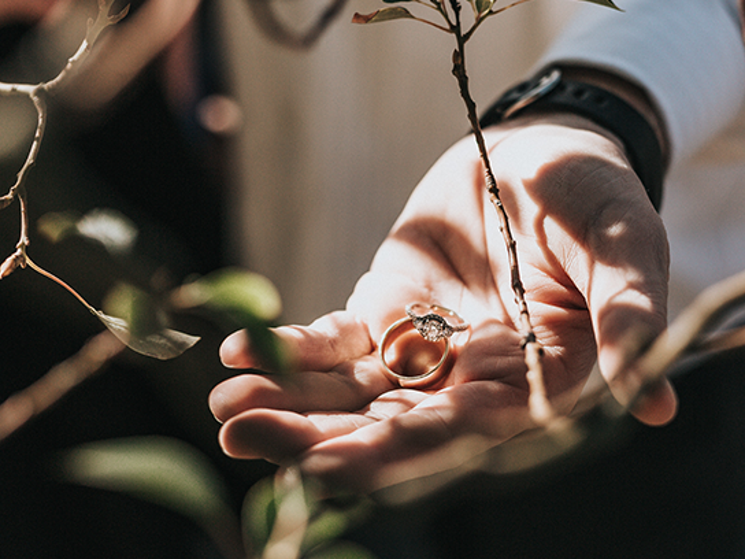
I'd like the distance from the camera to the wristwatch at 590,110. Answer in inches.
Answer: 13.7
